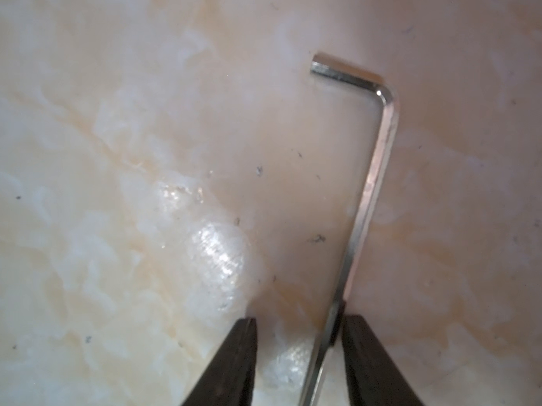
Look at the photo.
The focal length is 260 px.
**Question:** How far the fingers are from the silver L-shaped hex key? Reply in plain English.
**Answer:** About 3.5 inches straight-line.

